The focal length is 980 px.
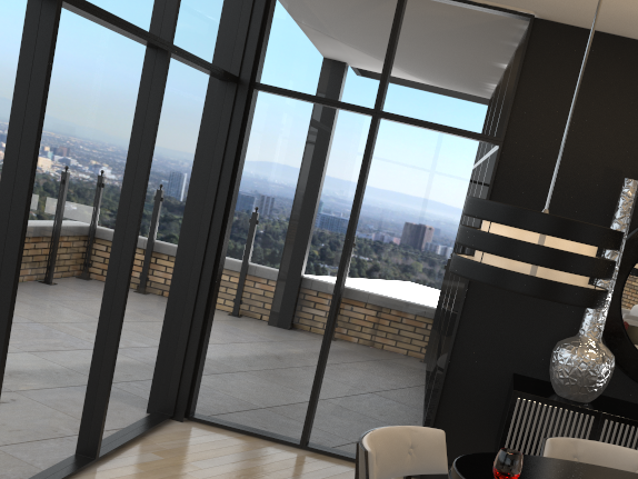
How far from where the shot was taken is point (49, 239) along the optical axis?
4.04 meters

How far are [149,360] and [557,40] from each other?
2.88 m

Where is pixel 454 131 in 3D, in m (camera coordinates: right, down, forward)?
(0.77, -0.60, 5.66)

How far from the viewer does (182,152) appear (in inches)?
210

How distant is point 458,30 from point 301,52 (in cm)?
90

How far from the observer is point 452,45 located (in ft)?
18.7

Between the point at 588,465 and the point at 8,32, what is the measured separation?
262cm

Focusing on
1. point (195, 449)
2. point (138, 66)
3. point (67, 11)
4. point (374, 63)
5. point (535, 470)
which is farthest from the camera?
point (374, 63)

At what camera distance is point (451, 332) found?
574 centimetres

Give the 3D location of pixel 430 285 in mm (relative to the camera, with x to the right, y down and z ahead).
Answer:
(655, 266, 5758)

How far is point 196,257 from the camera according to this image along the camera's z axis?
19.2ft

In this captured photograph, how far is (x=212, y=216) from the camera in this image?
5.86 m

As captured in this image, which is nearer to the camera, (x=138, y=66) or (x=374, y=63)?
(x=138, y=66)

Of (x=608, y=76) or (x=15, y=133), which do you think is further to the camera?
(x=608, y=76)

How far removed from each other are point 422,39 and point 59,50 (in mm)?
2487

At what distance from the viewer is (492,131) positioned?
18.6ft

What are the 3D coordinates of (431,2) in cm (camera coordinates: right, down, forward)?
(64, -131, 572)

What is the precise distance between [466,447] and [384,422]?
0.52m

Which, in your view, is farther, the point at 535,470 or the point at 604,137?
the point at 604,137

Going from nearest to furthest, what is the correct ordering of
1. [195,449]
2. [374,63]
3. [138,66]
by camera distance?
[138,66], [195,449], [374,63]

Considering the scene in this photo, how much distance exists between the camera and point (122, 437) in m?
5.29

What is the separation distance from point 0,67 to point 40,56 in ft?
0.73

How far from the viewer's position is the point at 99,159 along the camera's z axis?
171 inches
